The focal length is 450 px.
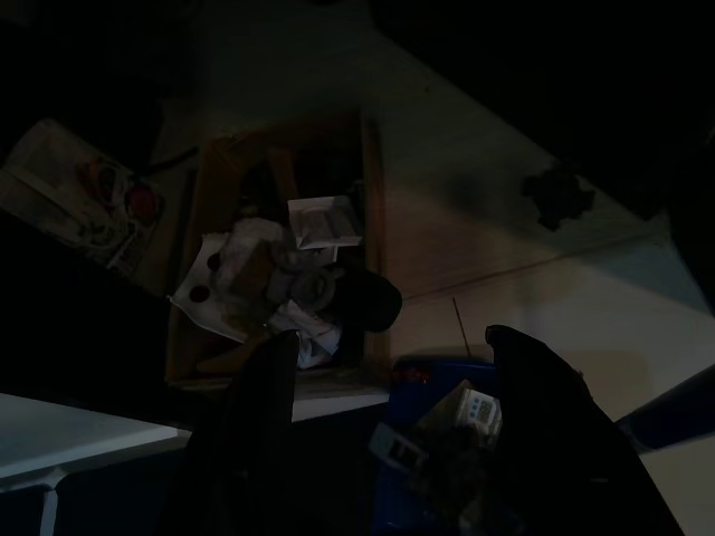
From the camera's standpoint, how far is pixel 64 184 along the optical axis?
842 millimetres

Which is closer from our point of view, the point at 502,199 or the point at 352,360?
the point at 352,360

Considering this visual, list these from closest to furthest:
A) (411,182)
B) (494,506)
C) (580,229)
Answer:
(494,506), (580,229), (411,182)

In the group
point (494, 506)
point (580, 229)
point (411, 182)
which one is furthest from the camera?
point (411, 182)

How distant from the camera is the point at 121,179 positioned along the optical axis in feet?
2.95

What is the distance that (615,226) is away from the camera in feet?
2.24

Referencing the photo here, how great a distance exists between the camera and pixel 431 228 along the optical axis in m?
0.78

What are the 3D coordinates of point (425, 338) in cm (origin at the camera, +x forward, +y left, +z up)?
(69.9, -11.0, -11.3)

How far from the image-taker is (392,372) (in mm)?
674

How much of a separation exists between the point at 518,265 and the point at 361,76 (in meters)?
0.54

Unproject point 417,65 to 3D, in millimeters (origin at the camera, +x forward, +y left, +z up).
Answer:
(934, -132, 409)

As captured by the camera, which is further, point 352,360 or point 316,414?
point 316,414

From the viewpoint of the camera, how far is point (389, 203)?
827mm

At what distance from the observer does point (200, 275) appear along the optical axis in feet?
2.23

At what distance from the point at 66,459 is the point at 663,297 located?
3.074 ft

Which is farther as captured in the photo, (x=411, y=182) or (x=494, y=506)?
(x=411, y=182)

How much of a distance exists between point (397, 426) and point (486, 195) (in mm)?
403

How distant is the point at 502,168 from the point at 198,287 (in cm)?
53.9

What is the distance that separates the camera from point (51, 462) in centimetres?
75.1

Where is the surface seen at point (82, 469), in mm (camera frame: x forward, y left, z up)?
(793, 467, -353)

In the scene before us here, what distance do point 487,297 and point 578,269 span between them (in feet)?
0.45

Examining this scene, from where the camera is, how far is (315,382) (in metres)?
0.60

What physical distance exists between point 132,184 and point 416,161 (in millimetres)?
562
